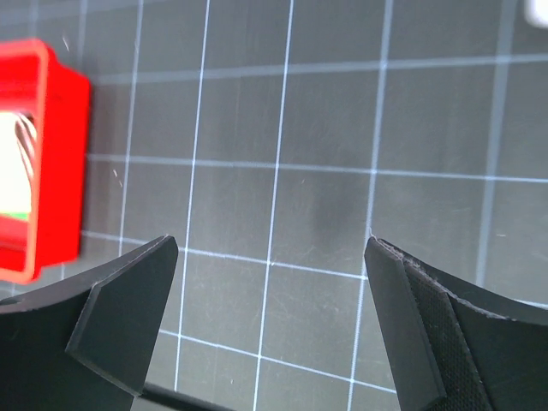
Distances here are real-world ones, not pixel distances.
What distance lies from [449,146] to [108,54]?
45.0cm

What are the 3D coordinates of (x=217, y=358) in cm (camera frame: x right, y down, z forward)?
(-6.9, 18.3, 39.9)

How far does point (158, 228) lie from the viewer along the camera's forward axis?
42.9cm

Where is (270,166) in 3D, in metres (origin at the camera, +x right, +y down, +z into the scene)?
(-0.006, -0.043, 0.378)

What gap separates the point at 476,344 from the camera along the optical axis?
0.227 ft

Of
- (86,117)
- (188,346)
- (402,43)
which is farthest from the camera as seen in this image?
(86,117)

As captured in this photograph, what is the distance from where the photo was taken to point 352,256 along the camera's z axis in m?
0.346

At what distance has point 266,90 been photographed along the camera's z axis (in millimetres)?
380

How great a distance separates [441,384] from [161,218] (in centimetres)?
39.3

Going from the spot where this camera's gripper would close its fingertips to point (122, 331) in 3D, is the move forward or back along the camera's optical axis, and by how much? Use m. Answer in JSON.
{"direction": "back", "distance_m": 0.050}

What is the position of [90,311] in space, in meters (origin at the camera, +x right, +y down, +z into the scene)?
(-0.045, 0.026, 0.081)

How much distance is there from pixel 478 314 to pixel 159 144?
1.374 ft

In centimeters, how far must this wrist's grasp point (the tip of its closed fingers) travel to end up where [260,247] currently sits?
23.4

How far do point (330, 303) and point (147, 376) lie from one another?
0.879 feet

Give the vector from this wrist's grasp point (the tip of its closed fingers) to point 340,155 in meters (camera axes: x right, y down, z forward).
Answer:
(0.071, -0.070, 0.202)

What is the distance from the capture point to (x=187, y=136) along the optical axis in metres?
0.416

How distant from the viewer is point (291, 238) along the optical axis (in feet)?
1.210

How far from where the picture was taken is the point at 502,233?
30.1cm

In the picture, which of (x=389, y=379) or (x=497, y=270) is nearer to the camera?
(x=497, y=270)

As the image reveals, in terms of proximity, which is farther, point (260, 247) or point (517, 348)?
point (260, 247)

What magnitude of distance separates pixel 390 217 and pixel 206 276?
22.3 centimetres

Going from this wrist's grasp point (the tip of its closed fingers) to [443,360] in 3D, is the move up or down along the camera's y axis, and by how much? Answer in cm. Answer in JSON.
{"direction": "down", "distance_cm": 2.1}

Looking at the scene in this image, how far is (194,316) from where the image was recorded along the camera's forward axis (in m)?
0.410

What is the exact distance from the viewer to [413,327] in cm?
10.0

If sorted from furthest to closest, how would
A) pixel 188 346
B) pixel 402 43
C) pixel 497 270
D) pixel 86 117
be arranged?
pixel 86 117
pixel 188 346
pixel 402 43
pixel 497 270

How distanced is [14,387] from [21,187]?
1.553 feet
